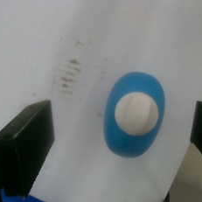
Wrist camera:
the white cap at (135,114) real width = 3.1 cm
the white cap at (135,114) camera distance = 13.6 cm
